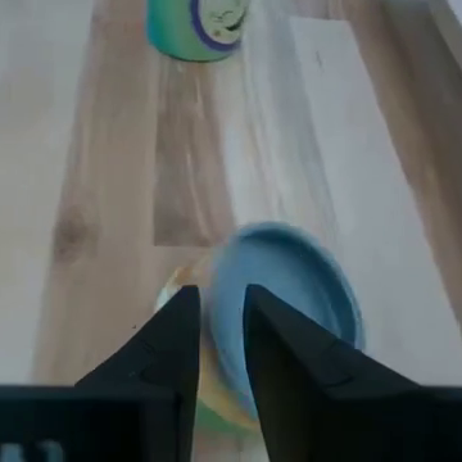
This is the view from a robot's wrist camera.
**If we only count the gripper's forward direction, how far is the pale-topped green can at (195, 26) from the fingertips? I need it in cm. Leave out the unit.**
16.0

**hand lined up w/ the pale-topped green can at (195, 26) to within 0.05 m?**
no

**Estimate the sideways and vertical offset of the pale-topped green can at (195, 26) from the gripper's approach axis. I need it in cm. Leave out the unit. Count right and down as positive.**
-0.5, -8.3

